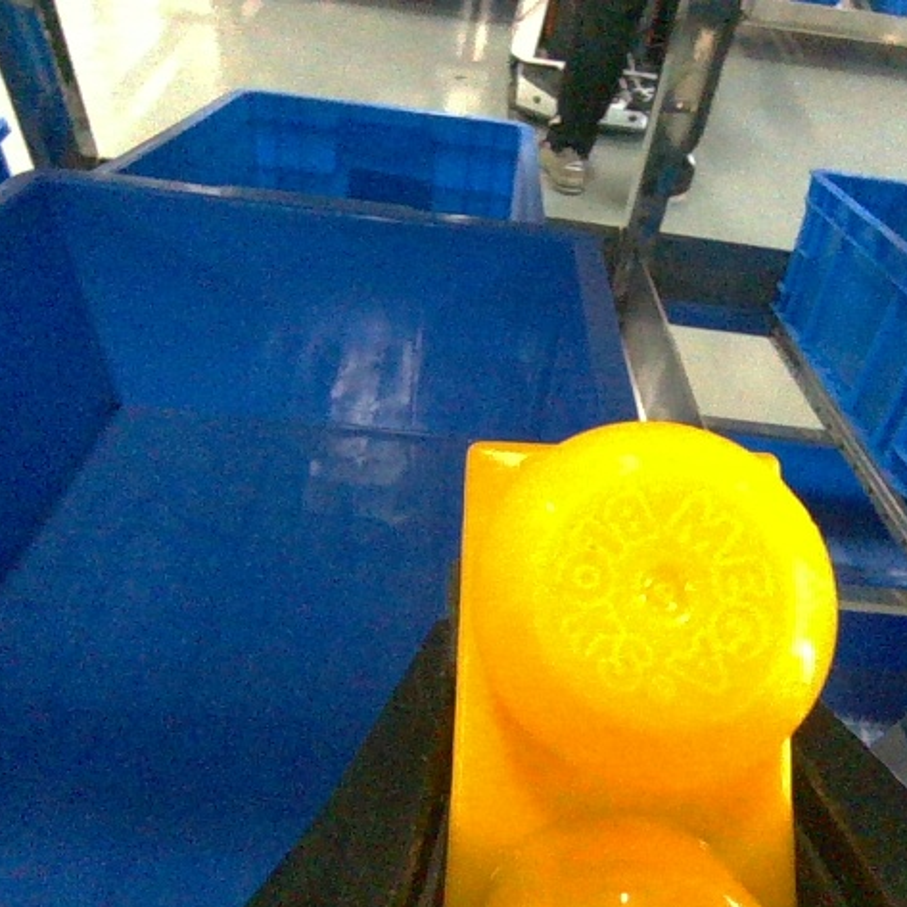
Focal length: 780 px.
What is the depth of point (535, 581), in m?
0.065
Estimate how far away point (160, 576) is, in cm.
46.0
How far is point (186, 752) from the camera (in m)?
0.379
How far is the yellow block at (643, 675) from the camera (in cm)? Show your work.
True span ≈ 3.1 cm
Opposite edges: (458, 666), (824, 684)
Span in pixels = √((824 - 458)² + (684 - 666)²) = 366 px
Depth = focal length × true span / span in pixels = 780 × 3.1 / 366 = 6.6 cm
